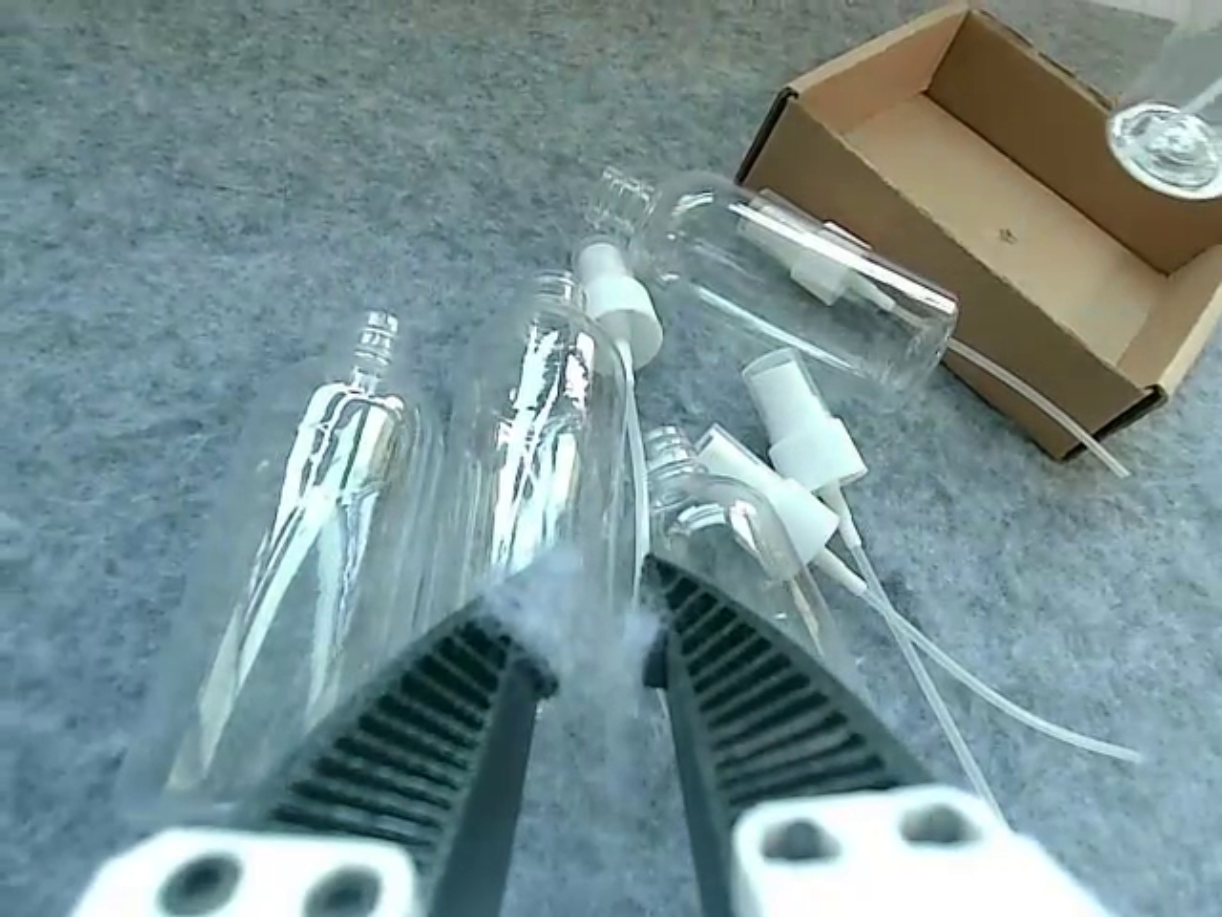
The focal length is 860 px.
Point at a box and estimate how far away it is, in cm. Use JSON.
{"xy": [898, 146], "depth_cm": 36.6}
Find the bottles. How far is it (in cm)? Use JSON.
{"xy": [539, 428], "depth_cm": 18.9}
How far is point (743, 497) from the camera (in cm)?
20.1
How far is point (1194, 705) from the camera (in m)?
0.248
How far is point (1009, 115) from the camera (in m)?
0.380
